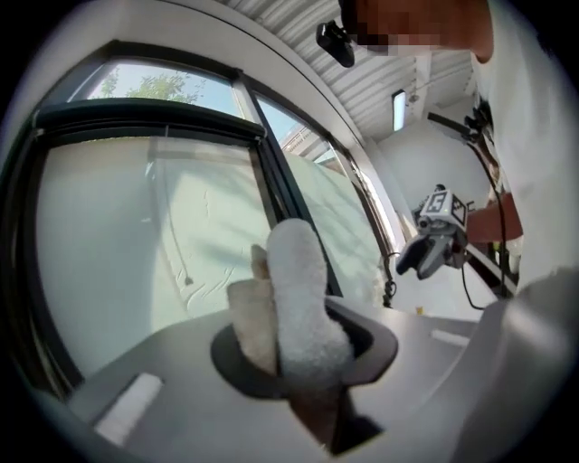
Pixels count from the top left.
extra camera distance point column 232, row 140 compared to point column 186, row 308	22.5 cm
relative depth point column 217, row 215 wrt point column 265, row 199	-15.4 cm
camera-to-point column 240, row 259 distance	42.7 cm
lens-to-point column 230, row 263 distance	39.8 cm
